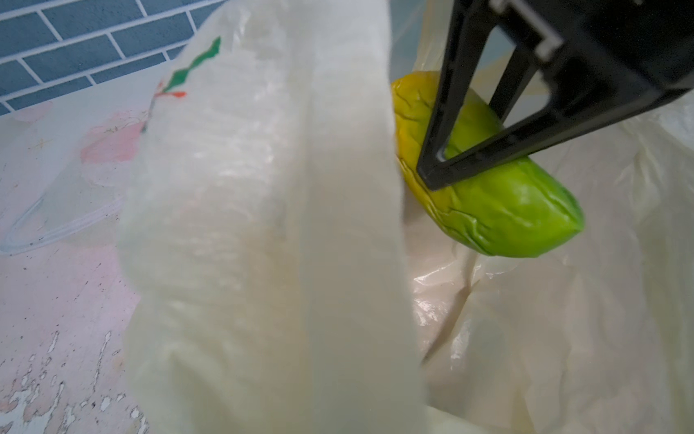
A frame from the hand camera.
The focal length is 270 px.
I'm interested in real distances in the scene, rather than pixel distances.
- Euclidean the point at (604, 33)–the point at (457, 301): 17.6 cm.
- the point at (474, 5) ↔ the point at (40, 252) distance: 40.2 cm.
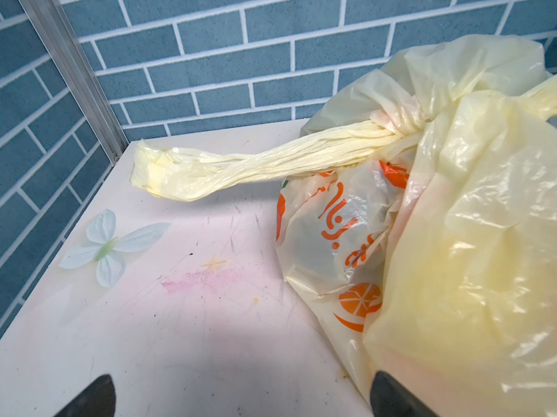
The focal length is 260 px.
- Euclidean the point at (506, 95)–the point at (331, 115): 9.6 cm.
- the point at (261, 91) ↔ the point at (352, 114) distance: 24.4 cm.
